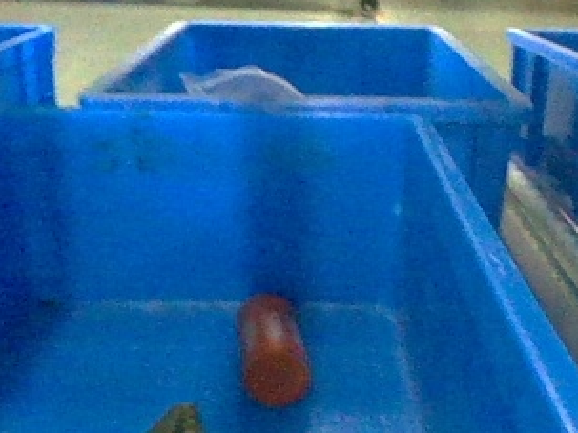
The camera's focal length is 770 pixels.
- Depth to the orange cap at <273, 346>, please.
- 48.5 cm.
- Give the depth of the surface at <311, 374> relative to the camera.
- 52.3 cm.
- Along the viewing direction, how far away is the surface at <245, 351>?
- 49.7 cm.
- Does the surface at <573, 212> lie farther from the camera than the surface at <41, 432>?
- Yes.
